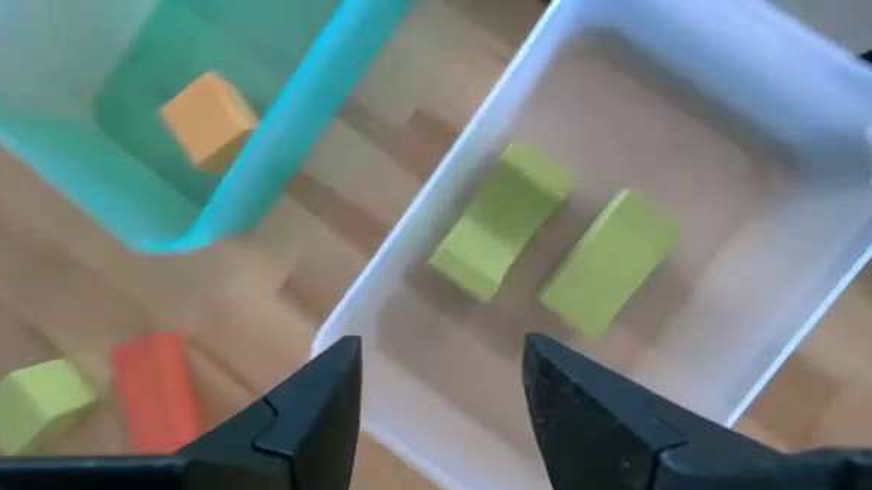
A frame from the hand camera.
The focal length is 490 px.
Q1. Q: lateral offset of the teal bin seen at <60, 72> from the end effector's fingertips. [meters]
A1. Just about 0.17 meters left.

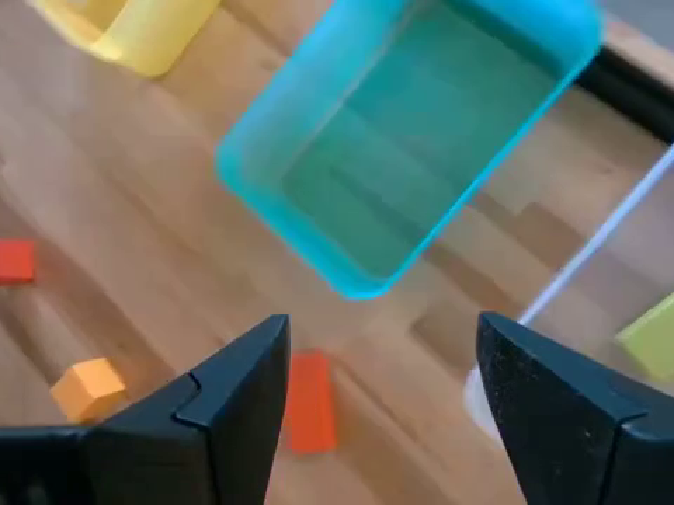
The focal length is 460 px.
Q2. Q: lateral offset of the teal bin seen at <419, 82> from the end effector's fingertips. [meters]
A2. Just about 0.04 meters right.

